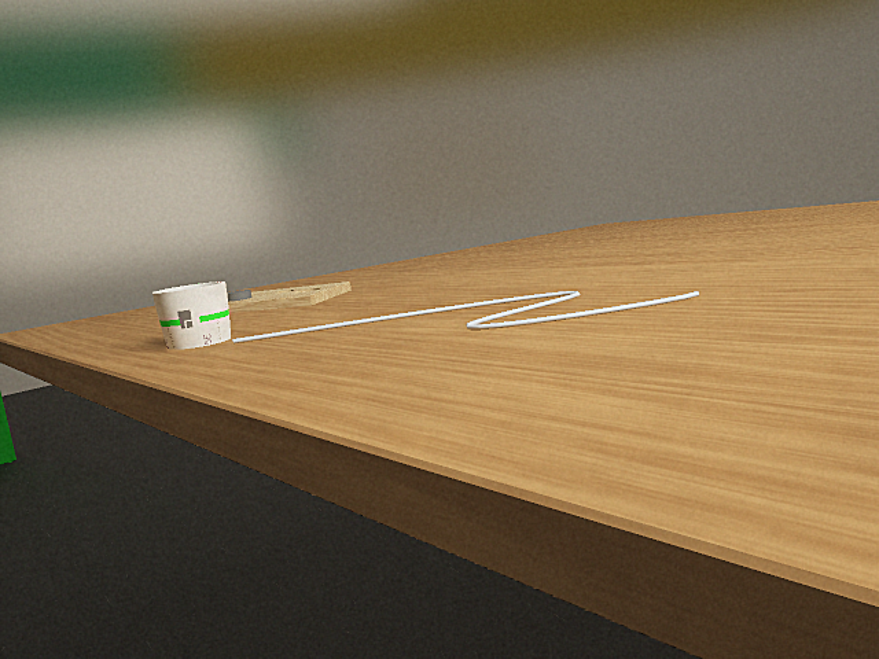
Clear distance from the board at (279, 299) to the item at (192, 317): 0.150 m
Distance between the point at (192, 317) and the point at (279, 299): 0.201 m
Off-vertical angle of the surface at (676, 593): 0 deg
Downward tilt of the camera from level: 9 deg
